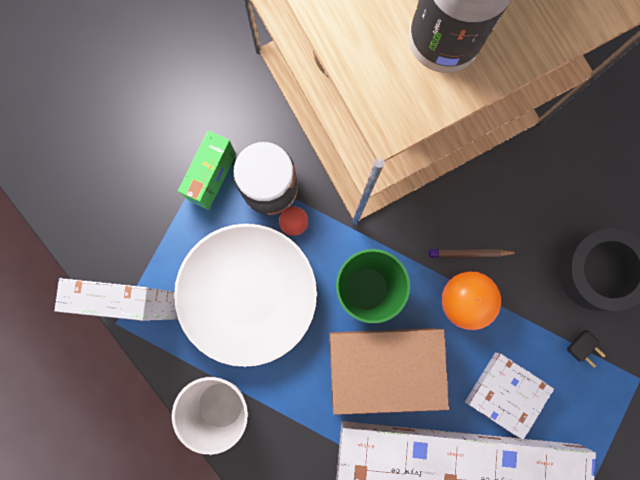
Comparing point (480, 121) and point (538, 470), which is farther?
point (538, 470)

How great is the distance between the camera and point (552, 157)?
935 millimetres

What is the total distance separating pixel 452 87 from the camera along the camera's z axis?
0.560m

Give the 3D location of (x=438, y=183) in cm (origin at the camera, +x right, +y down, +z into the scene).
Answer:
(16.6, -7.9, 93.1)

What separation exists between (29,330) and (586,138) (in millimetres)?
1100

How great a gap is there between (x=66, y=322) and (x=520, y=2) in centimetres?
133.0

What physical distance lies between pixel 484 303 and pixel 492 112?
0.803ft

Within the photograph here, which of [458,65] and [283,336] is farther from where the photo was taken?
[283,336]

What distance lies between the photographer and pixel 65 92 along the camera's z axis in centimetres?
94.3

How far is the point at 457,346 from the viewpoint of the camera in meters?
0.905

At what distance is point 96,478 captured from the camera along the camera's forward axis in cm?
115.6

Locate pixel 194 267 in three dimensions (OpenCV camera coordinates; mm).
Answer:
(-167, 37, 886)

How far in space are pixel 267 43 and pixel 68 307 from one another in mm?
466

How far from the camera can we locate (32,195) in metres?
0.927

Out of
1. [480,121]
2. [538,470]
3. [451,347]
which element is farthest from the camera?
[451,347]

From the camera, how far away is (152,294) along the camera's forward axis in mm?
756

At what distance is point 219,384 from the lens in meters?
0.895
